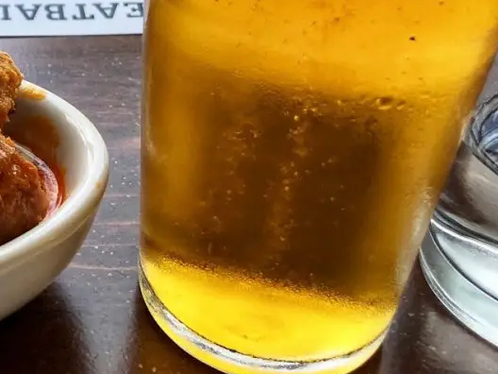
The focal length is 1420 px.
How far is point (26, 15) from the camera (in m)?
0.537
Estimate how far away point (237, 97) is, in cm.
36.3
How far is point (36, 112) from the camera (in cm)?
42.8
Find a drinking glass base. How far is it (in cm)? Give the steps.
Location: (245, 361)
Edges: (147, 308), (350, 372)
Apparent span = √((350 − 147)² + (372 − 308)²) = 213 px
Physical span ≈ 5.7 cm
Depth = focal length × physical span ÷ apparent span = 1420 × 5.7 ÷ 213 = 38.0 cm
